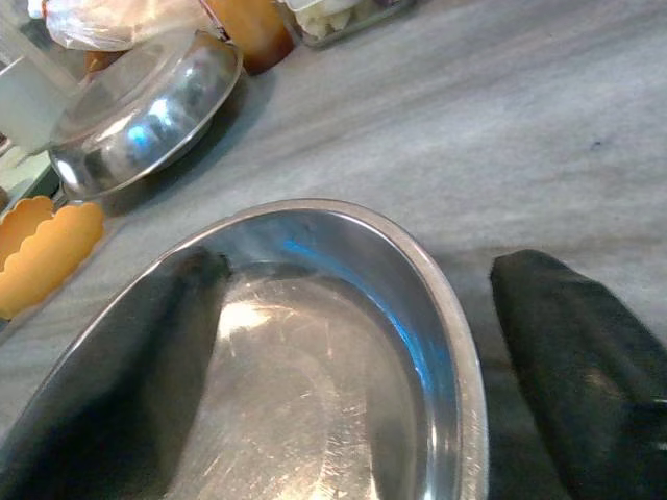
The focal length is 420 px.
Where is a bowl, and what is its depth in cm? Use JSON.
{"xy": [144, 109], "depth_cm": 25.4}
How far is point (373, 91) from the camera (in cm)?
21.3
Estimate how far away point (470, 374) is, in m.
0.071
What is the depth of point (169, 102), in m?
0.257
